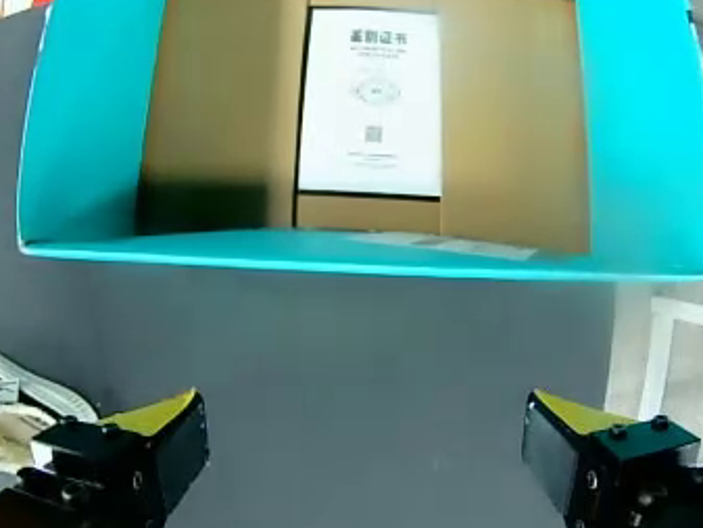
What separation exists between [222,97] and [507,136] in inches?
9.53

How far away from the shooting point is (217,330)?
356 millimetres

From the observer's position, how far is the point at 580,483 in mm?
76

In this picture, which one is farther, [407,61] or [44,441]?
[407,61]

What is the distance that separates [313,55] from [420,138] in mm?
115

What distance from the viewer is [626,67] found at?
10.36 inches

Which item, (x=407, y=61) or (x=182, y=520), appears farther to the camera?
(x=182, y=520)

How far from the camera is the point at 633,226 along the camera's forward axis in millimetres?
276

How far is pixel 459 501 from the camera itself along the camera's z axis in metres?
0.360

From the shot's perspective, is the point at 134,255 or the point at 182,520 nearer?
the point at 134,255

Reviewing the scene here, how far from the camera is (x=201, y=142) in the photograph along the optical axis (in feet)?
1.131

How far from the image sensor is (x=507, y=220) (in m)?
0.341

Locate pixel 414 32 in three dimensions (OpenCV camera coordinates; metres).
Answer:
(0.052, -0.197, 0.336)

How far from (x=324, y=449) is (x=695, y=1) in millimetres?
1861

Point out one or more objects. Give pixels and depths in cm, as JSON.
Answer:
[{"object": "white printed card", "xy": [372, 103], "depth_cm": 34.1}]

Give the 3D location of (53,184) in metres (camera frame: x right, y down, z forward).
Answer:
(-0.185, -0.047, 0.224)

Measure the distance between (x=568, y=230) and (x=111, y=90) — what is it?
0.384 metres

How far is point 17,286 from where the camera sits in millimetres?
361
